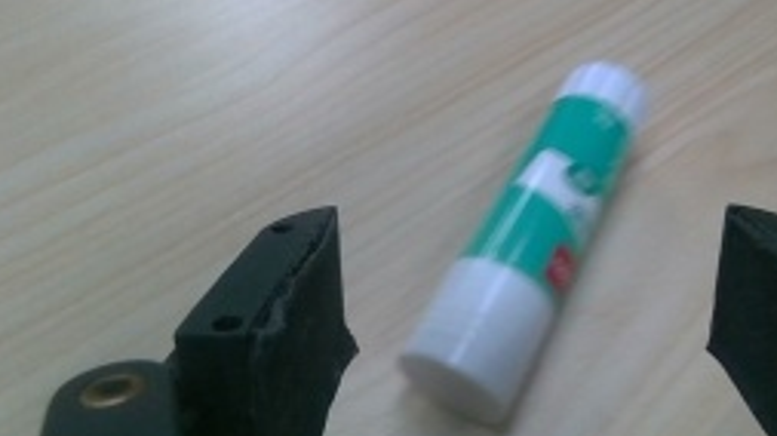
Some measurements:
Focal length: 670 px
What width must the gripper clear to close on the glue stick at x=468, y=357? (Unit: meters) My estimate is 0.025 m.
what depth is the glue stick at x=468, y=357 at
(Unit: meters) That's 0.133 m.
